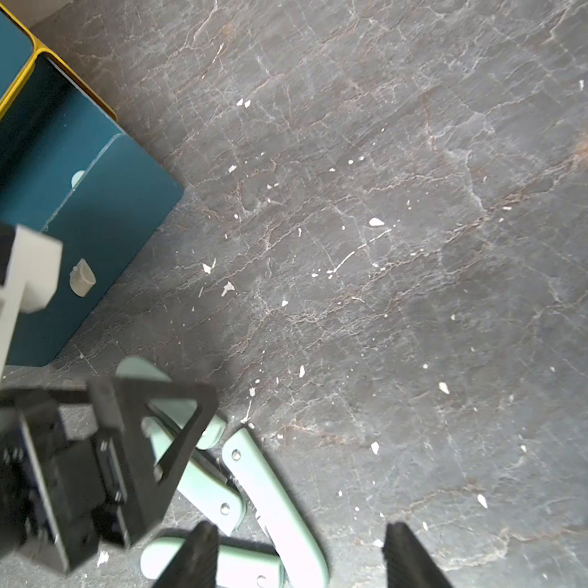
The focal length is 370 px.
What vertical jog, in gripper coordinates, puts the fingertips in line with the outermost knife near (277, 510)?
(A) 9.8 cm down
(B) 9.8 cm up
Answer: A
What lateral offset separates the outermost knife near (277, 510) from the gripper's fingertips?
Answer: 1.8 cm to the left
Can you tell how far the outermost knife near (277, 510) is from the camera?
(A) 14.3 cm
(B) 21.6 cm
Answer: B
